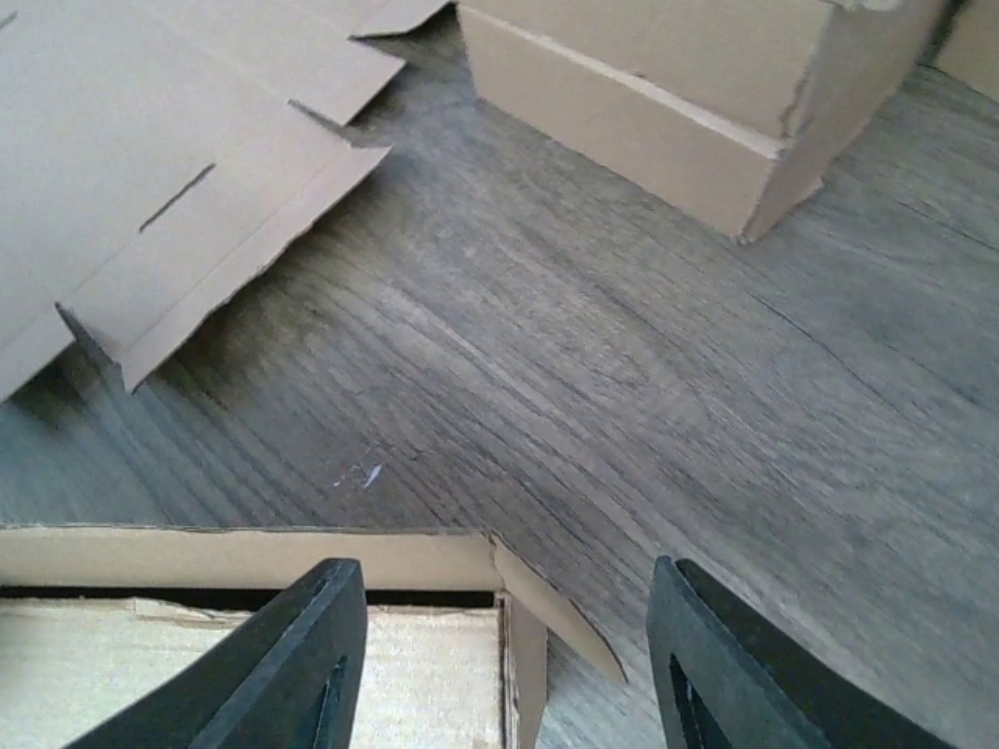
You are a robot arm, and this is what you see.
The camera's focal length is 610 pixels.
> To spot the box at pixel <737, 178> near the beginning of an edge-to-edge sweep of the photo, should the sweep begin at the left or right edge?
Right.
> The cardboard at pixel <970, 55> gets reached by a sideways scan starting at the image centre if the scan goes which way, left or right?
Right.
